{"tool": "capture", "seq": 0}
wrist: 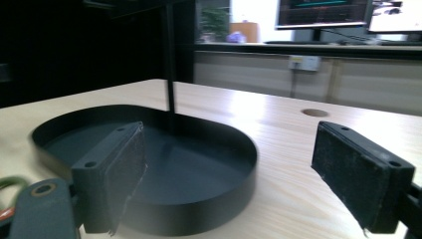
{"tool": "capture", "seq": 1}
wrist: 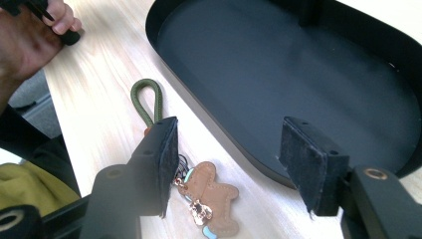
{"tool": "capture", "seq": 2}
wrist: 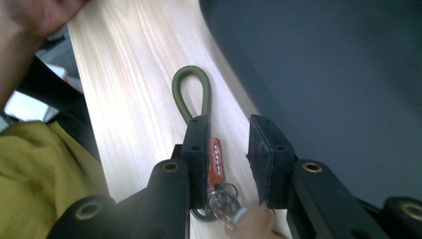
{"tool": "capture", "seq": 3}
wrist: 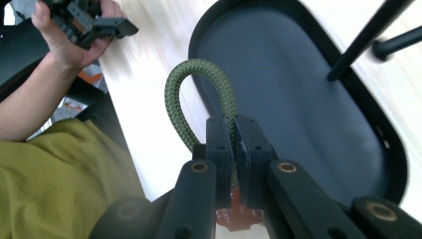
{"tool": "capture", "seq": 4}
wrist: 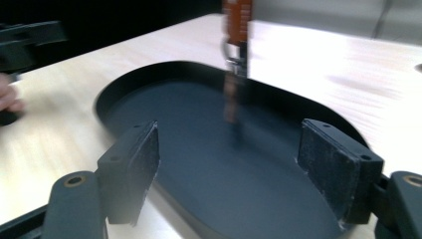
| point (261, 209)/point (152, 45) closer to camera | point (261, 209) |
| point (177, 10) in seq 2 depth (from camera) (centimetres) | 21 |
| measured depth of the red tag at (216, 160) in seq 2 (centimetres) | 16 |
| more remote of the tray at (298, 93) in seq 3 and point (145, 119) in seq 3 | point (145, 119) in seq 3 |
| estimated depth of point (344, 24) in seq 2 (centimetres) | 16 |
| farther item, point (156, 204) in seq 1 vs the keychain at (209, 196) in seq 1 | keychain at (209, 196) in seq 1 |
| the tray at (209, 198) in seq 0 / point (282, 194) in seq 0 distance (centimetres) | 9 |
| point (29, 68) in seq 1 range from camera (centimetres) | 29 |
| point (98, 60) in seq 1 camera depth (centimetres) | 28 |
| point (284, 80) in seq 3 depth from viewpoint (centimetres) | 26 |
